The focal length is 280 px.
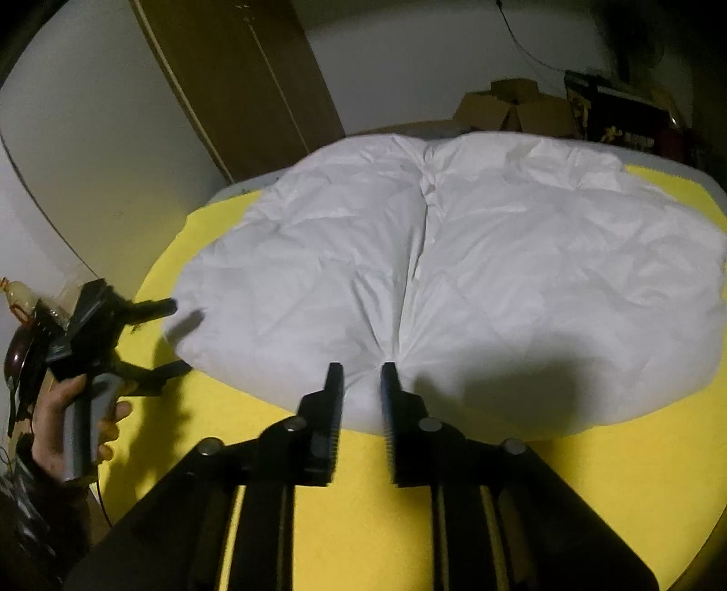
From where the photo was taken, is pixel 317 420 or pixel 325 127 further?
pixel 325 127

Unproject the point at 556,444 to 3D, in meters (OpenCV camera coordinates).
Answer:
(0.120, 0.081, 0.121)

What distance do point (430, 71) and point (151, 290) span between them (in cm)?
177.2

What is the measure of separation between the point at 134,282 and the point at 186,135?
0.494 metres

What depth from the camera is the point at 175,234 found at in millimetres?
662

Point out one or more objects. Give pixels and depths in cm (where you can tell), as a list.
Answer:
- brown wardrobe (246, 77): 83.1 cm
- yellow sheet (409, 523)
- puffy white garment (477, 273)

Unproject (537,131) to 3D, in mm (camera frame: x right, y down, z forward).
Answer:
(728, -707, 781)

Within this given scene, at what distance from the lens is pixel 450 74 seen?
1154 millimetres

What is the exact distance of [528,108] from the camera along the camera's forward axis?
730 mm

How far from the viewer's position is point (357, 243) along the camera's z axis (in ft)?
0.615

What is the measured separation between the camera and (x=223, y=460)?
61mm

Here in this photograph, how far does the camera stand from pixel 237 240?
0.246 meters

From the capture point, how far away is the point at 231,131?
2.709 feet

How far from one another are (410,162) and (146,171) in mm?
741

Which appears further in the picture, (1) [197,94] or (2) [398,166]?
(1) [197,94]

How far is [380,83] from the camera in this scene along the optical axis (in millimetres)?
1349

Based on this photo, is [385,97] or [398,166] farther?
[385,97]

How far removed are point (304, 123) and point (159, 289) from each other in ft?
4.330
